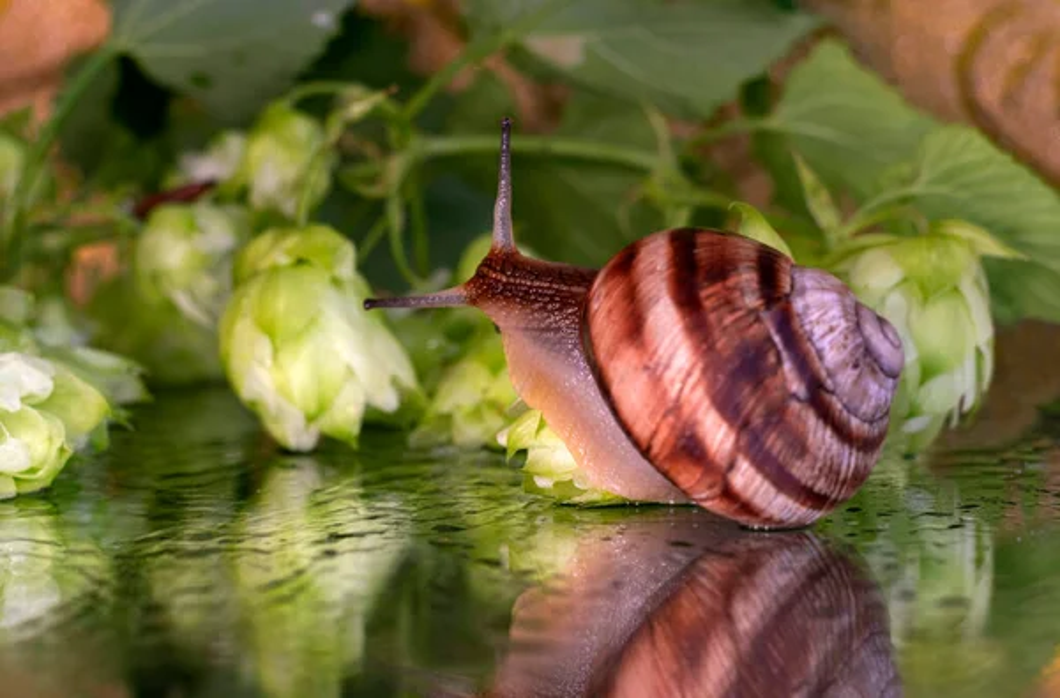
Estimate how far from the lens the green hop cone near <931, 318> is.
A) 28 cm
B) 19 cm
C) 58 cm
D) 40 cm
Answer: A)
